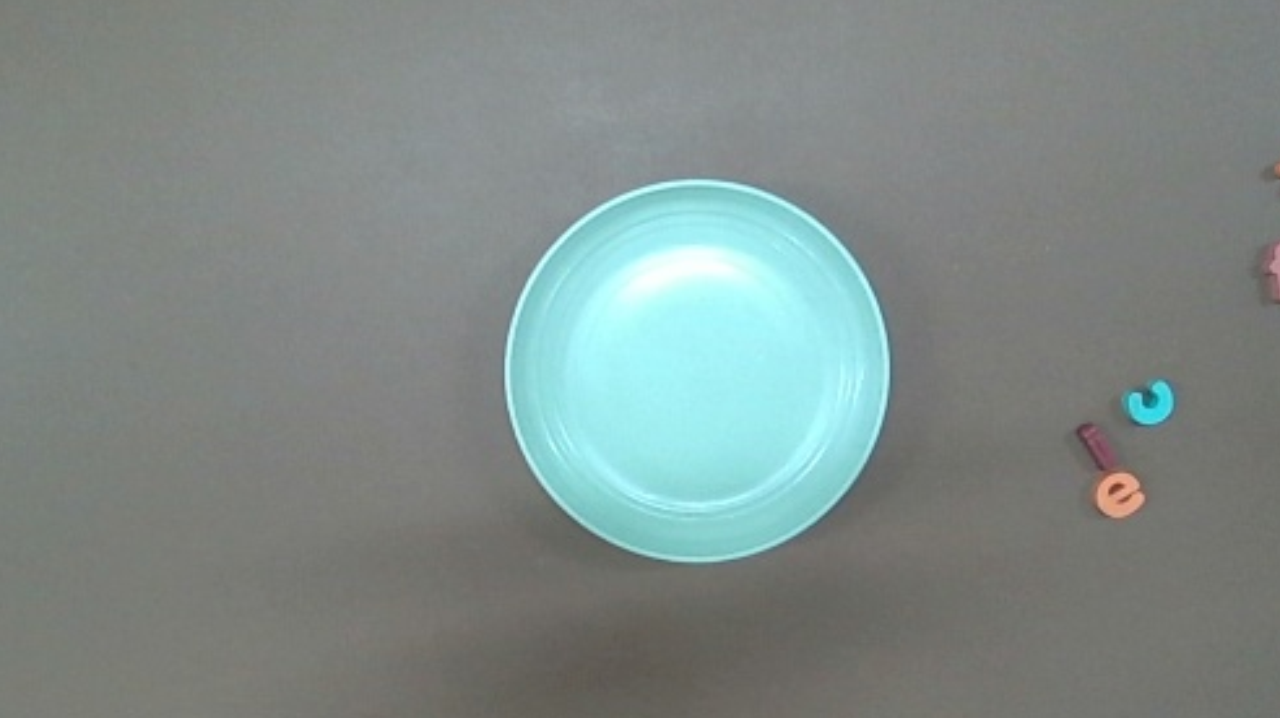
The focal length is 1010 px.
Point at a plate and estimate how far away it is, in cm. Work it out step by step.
Position in the image: (698, 336)
Edges: (506, 370), (888, 370)
Size in the image = 888 − 506 = 382 px
Physical size ≈ 19.6 cm
Distance = focal length × physical size ÷ size in the image = 1010 × 19.6 ÷ 382 = 51.8 cm
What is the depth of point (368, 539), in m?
0.552
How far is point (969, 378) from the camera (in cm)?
54.5
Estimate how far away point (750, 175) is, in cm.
52.4
